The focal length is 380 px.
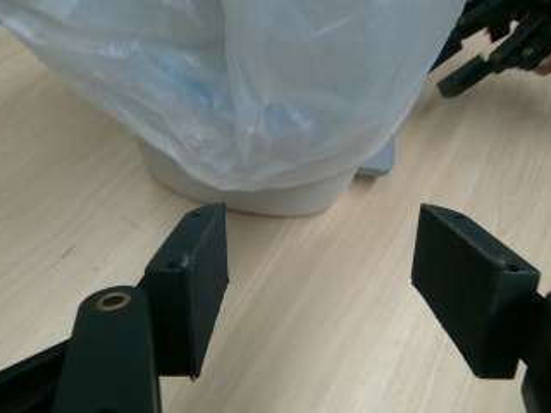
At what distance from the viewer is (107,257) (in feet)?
0.902

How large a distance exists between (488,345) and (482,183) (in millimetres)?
317

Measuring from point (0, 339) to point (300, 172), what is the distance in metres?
0.216

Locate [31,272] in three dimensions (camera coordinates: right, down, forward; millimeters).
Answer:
(-169, 46, 264)

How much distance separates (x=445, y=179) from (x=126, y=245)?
28.1 cm

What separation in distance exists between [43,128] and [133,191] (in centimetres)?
10.7

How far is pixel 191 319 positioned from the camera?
74 millimetres

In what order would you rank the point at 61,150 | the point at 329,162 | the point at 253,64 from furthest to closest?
the point at 61,150
the point at 329,162
the point at 253,64

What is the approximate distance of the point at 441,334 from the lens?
0.876 feet

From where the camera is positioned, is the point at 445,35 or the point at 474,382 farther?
the point at 474,382

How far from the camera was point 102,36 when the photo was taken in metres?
0.155

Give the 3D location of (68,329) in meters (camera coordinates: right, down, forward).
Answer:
(-0.135, 0.080, 0.247)

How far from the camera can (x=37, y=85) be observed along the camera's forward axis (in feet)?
1.171

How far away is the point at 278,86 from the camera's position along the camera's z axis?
0.154 metres

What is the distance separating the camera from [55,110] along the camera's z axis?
34.2 cm

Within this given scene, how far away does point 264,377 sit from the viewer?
0.243m

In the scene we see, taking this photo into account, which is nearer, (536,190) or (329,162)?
(329,162)

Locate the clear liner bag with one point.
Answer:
(269, 85)
